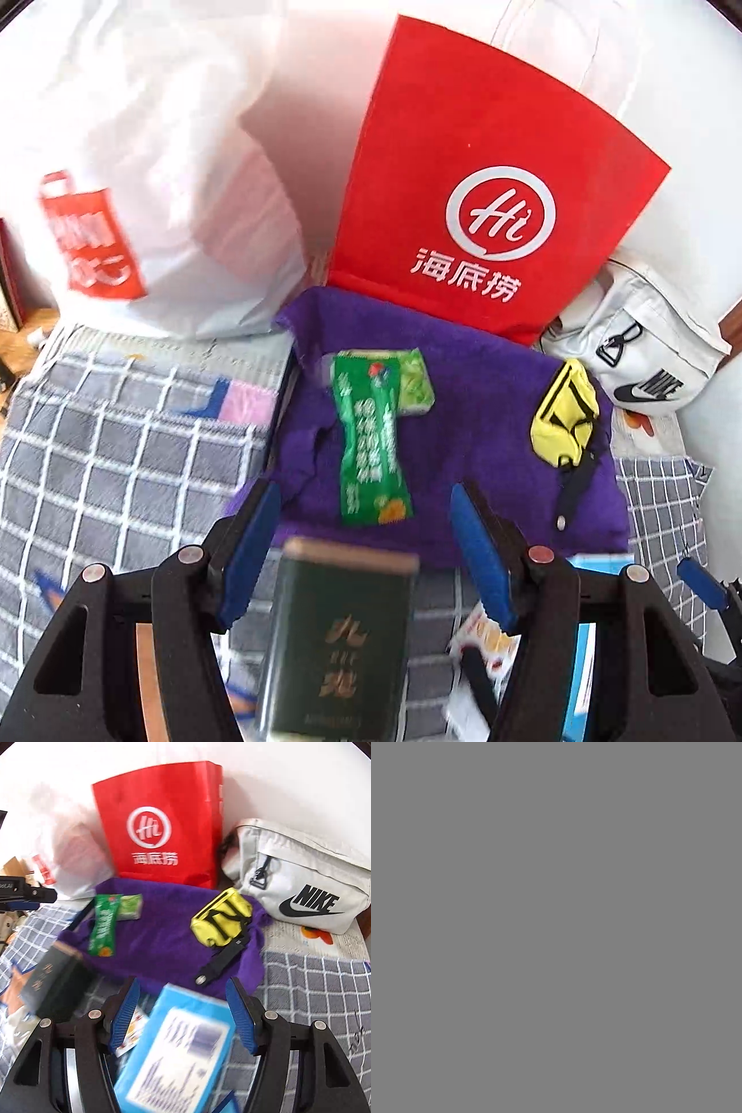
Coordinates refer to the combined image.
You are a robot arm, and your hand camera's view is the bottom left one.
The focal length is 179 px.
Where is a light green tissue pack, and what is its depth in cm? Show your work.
Location: (130, 907)
Endpoints: (119, 907), (142, 907)
Span in pixels = 142 − 119 = 23 px
Physical span ≈ 4.5 cm
Depth = focal length × physical span / span in pixels = 179 × 4.5 / 23 = 35.0 cm
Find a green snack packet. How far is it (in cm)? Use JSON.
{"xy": [103, 925], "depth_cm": 30.9}
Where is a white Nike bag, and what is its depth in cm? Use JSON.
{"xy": [303, 885], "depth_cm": 24.6}
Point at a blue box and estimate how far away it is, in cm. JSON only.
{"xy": [179, 1055], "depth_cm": 14.1}
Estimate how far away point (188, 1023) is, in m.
0.16
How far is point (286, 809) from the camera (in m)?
0.26
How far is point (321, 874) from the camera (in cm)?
22.6
